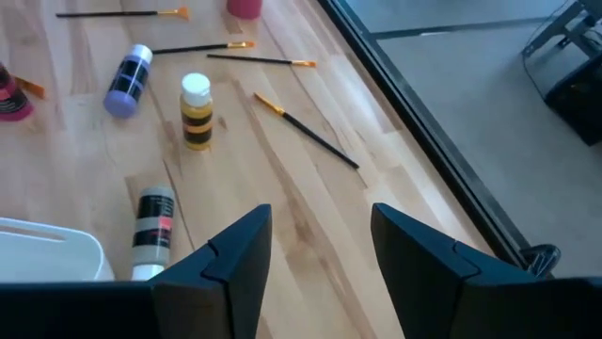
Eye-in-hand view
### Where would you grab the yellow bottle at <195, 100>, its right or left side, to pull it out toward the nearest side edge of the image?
left

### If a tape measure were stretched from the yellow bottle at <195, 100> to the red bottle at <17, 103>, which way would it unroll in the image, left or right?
left

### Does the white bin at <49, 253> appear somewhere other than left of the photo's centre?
no

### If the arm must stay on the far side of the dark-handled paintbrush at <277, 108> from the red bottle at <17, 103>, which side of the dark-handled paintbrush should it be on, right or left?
right

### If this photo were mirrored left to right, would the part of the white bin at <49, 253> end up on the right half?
yes

